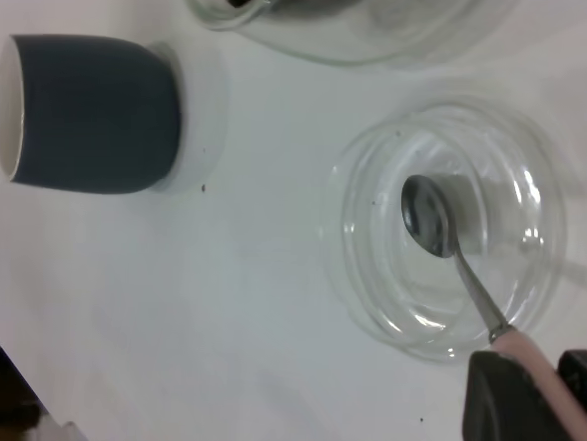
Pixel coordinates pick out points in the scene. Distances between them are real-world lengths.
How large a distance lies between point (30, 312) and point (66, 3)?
0.342 metres

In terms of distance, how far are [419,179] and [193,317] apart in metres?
0.210

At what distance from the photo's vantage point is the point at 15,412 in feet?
6.248

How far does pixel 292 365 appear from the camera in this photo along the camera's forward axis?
284 millimetres

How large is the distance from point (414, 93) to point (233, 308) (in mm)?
161

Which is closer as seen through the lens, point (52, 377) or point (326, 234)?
point (326, 234)

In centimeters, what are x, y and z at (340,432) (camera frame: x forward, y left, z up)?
(25.7, -2.0, -9.0)

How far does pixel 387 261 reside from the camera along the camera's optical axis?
23.1cm

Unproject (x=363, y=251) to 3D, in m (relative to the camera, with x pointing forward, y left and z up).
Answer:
(0.241, -0.028, -0.012)

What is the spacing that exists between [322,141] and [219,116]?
90 millimetres

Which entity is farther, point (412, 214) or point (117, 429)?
point (117, 429)

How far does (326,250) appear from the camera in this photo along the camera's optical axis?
0.260 m

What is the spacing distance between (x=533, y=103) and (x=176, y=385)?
0.945 ft

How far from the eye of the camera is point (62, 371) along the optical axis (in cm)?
59.4

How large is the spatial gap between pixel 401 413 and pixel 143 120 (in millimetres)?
219

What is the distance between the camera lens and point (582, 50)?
170 millimetres

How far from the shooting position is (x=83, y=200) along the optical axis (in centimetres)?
51.6

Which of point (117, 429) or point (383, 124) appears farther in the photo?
point (117, 429)

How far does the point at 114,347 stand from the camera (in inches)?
18.64

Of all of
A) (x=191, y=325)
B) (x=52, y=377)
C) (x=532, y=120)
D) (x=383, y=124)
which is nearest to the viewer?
(x=532, y=120)

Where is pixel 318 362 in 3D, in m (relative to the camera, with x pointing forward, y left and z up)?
(0.268, -0.011, -0.063)

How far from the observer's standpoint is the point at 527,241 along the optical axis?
0.604 feet

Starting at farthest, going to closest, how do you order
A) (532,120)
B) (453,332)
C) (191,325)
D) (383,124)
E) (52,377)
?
(52,377) > (191,325) > (383,124) > (453,332) > (532,120)
